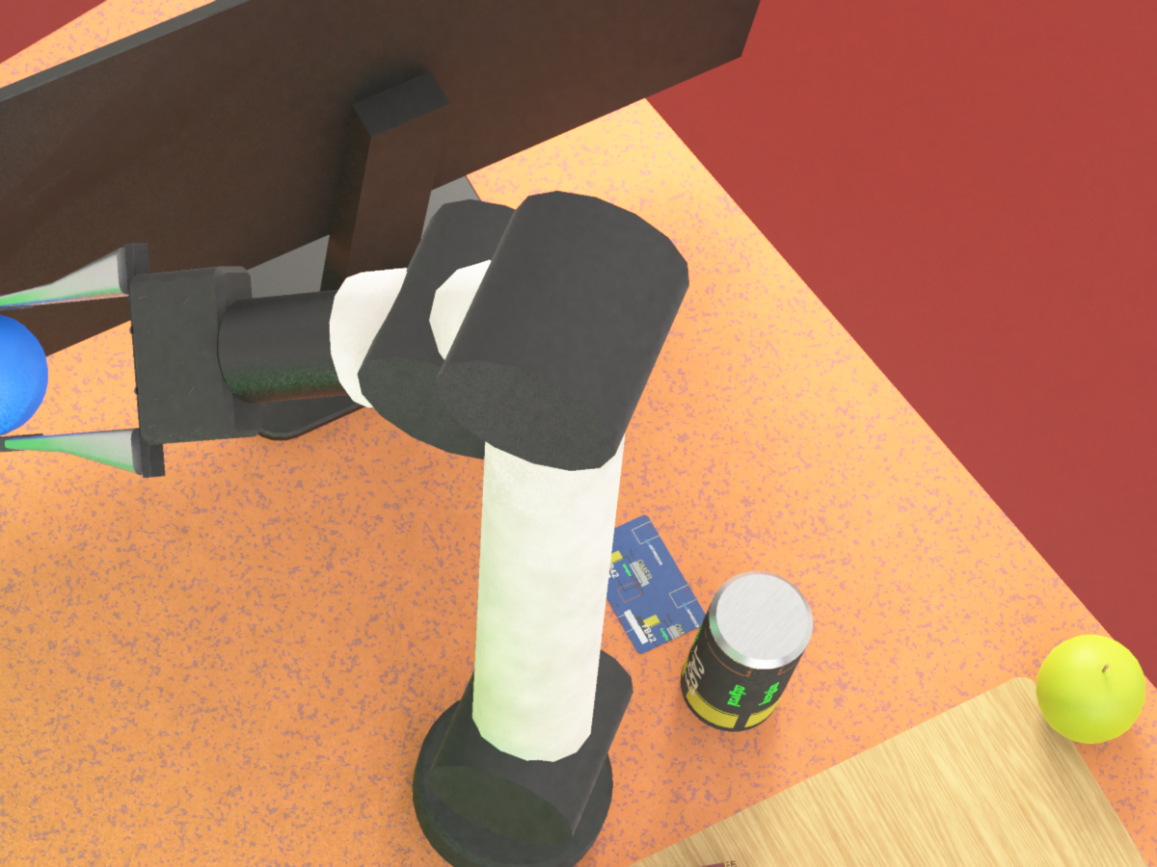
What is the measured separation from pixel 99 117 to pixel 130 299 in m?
0.111

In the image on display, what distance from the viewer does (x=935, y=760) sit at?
2597mm

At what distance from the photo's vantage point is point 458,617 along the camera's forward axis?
259.4 centimetres

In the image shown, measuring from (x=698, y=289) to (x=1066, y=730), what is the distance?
15.69 inches

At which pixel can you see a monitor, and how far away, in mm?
(309, 137), 2436 mm

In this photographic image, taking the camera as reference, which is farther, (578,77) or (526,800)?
(578,77)

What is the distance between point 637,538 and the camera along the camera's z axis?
2.634 m

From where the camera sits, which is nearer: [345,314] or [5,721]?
[345,314]

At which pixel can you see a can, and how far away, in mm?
[745, 651], 2478 mm

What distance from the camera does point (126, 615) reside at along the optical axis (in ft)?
8.410

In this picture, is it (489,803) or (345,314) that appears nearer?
(345,314)

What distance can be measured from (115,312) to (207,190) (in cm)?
13.1

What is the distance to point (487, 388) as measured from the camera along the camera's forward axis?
6.396 ft

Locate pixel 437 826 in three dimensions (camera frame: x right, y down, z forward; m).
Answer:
(-0.089, 0.246, 2.497)

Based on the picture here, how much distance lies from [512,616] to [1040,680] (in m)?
0.509

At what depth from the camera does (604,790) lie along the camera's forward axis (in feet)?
8.269

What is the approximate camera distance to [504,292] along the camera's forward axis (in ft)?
6.393

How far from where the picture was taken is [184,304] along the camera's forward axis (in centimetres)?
220.5

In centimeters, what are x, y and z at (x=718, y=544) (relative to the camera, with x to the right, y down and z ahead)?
(9.3, 7.4, 264.1)
